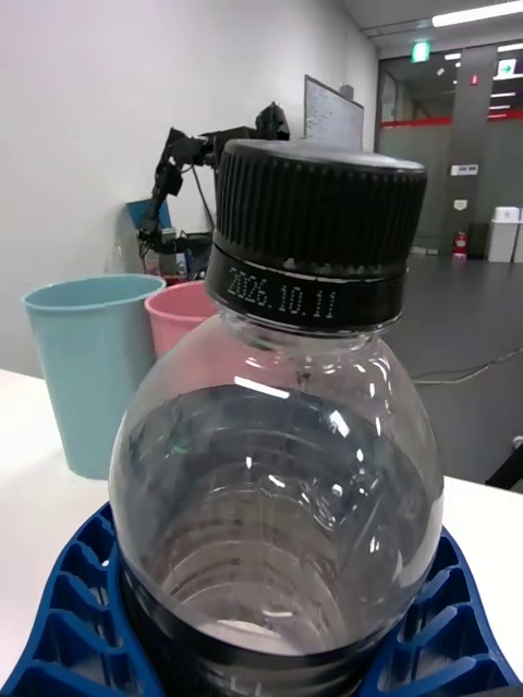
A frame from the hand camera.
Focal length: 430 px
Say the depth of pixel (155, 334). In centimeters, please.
43.1
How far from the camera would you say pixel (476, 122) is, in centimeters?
549.4
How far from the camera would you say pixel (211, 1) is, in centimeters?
241.0
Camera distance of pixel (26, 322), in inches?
66.5
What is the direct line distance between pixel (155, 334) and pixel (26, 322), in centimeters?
150.2
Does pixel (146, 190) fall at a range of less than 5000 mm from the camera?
yep
